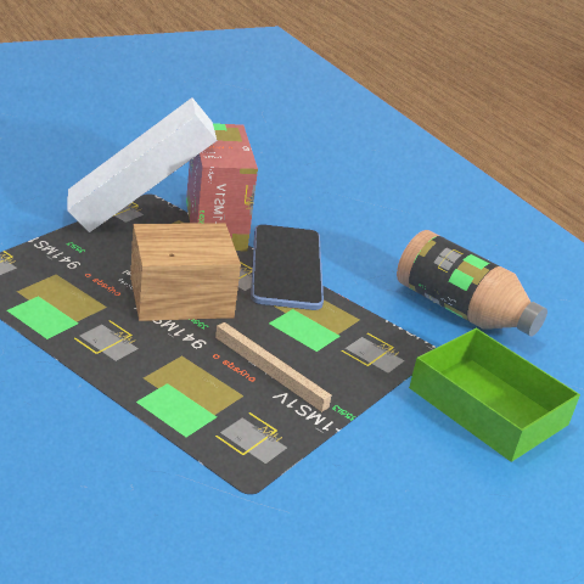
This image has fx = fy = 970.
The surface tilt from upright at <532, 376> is 0 degrees.
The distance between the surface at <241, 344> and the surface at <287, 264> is 15.5 cm.
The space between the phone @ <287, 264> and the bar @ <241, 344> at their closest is 6.2 cm.
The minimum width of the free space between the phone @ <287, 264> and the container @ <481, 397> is 12.9 cm.
